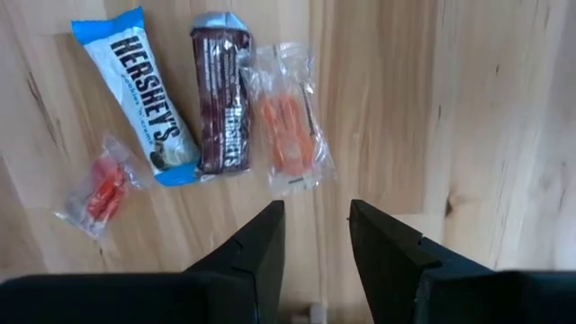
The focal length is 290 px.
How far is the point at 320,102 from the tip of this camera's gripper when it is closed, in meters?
0.068

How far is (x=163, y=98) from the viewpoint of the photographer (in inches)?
5.71

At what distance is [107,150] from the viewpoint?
0.166 metres

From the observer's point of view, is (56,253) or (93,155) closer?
(93,155)

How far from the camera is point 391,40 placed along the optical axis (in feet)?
0.473

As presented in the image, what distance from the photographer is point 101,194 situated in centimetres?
17.5

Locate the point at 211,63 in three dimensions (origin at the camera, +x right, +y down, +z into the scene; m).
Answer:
(-0.040, -0.048, 0.142)

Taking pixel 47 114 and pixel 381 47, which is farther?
pixel 47 114

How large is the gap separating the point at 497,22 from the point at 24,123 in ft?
0.856

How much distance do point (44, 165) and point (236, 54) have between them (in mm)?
140

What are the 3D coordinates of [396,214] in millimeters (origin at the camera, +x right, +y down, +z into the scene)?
(61, 32, 174)

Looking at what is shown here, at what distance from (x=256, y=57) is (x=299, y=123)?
41 millimetres

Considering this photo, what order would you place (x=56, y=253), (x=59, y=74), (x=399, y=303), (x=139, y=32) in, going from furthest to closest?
(x=56, y=253) > (x=59, y=74) > (x=139, y=32) > (x=399, y=303)

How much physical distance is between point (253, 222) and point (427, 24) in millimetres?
127

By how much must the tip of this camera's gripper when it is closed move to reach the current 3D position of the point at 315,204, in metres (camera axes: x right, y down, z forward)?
(0.002, 0.007, 0.066)

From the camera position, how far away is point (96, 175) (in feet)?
0.567

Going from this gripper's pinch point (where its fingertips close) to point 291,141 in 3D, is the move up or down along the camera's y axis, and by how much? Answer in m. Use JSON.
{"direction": "up", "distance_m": 0.030}

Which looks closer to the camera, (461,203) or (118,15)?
(118,15)

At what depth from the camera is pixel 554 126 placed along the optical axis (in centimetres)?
15.2

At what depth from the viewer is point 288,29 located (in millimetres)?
145

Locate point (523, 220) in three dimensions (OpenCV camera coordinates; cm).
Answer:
(13.5, 3.5, 17.0)

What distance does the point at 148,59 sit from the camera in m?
0.140

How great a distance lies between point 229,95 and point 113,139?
0.076m

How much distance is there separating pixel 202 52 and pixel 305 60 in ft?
0.166

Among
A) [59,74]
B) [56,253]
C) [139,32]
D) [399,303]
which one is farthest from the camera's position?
[56,253]

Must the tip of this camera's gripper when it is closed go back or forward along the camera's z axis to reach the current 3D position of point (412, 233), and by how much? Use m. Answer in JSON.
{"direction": "back", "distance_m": 0.033}

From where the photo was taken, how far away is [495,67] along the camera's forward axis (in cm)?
14.5
